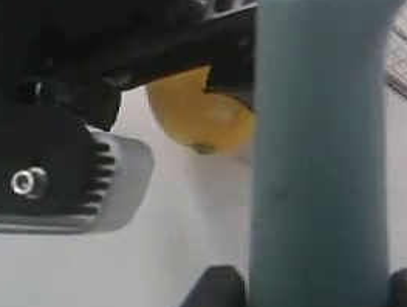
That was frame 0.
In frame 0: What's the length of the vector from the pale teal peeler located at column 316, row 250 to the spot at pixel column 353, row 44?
about 1 in

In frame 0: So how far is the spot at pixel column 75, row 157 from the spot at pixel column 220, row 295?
about 3 in

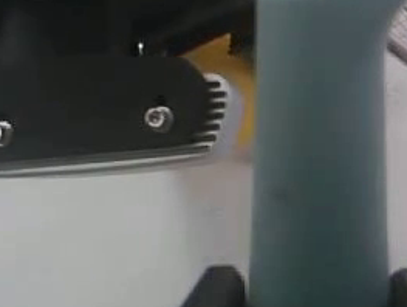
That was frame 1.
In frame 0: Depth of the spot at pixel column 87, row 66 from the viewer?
about 8 in

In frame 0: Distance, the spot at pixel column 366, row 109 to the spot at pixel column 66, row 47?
about 4 in

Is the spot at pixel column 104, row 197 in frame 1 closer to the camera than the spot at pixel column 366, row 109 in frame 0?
nope

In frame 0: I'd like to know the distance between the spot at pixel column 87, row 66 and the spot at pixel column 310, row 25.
about 4 in

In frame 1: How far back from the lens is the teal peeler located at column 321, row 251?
about 4 in

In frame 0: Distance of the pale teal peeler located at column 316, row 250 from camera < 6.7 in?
yep

